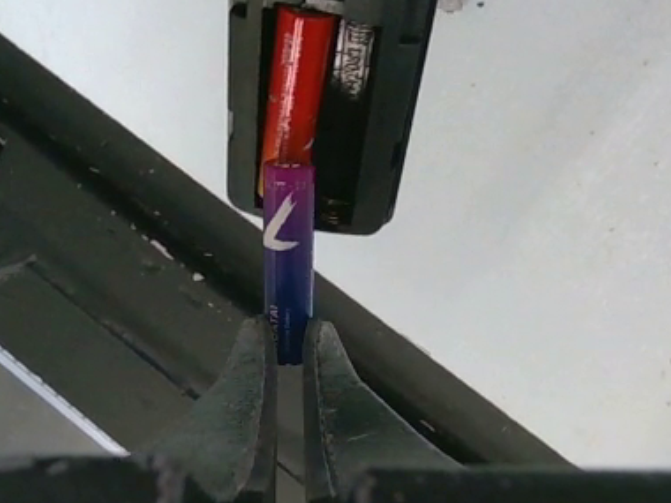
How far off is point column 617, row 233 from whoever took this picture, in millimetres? 315
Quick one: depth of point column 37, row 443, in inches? 16.4
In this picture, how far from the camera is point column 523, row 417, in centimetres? 34.6
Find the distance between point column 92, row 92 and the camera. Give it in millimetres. 358
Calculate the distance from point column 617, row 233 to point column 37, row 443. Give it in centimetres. 35.1
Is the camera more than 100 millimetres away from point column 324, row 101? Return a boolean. true
